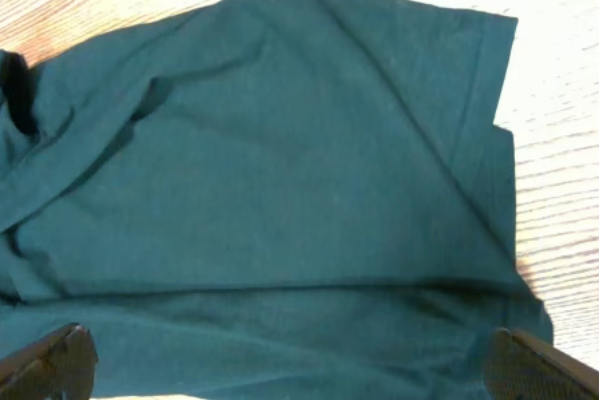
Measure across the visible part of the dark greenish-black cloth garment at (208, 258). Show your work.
Actual size ≈ 30.3 cm
Opposite edges: (208, 8), (208, 397)
Size in pixels = 397 − 8 = 389 px
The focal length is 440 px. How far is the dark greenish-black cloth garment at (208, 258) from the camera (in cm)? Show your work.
Depth = focal length × actual size / size in pixels = 440 × 30.3 / 389 = 34.3 cm
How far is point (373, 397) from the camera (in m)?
0.309
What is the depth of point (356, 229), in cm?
30.4
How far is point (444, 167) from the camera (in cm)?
28.6
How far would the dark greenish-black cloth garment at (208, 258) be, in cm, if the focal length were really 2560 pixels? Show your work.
Depth = focal length × actual size / size in pixels = 2560 × 30.3 / 389 = 199.4 cm
